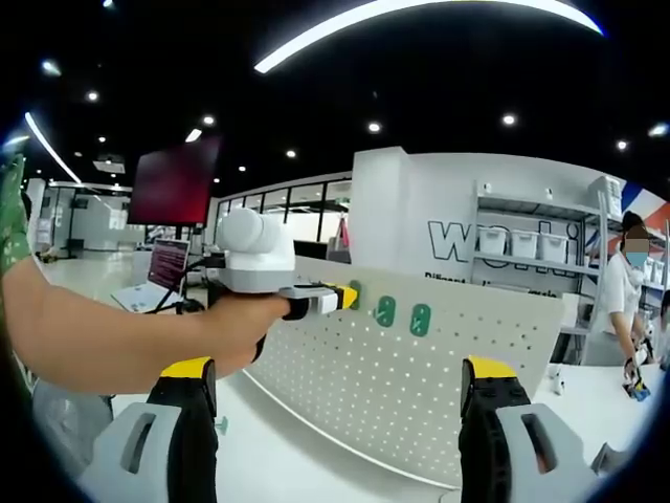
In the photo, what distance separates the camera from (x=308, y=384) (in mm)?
395

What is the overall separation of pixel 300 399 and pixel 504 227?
2606 millimetres

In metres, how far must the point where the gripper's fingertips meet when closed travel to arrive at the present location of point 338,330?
0.232

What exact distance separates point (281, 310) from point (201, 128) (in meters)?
3.791

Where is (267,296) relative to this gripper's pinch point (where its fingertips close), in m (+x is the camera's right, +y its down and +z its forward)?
(-0.078, -0.021, 0.070)

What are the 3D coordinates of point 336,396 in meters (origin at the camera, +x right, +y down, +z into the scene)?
(-0.003, 0.252, 0.351)

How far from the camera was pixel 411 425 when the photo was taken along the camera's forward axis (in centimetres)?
26.0

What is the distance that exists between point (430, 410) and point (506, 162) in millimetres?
2918

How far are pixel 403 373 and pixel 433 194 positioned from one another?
2702 mm

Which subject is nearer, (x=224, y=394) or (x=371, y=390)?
(x=371, y=390)

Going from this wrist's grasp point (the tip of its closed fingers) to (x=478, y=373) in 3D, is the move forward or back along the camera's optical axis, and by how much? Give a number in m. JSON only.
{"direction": "back", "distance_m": 0.051}

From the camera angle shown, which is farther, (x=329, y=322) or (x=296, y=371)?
(x=296, y=371)

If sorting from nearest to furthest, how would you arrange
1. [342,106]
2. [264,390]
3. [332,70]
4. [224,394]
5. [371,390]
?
[371,390], [224,394], [264,390], [332,70], [342,106]

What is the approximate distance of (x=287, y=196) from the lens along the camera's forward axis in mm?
4811

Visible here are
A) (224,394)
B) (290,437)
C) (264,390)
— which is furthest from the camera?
(264,390)

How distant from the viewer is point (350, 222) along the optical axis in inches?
117.06

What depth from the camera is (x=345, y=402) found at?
13.29 inches

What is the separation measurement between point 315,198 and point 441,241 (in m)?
2.697

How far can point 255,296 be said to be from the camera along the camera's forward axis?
0.632 ft

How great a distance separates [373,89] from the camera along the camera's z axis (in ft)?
6.825

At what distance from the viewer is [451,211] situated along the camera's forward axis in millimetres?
2395

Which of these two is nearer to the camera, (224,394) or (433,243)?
(224,394)

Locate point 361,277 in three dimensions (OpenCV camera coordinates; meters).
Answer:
(0.035, 0.026, 0.328)

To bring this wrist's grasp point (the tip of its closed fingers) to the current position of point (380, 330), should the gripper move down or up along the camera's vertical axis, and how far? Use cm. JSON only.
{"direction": "down", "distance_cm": 4.8}

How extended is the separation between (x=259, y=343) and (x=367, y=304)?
16.9cm

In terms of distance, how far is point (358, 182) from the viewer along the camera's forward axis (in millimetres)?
2919

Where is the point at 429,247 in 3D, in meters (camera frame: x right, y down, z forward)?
(1.122, -0.142, 2.563)
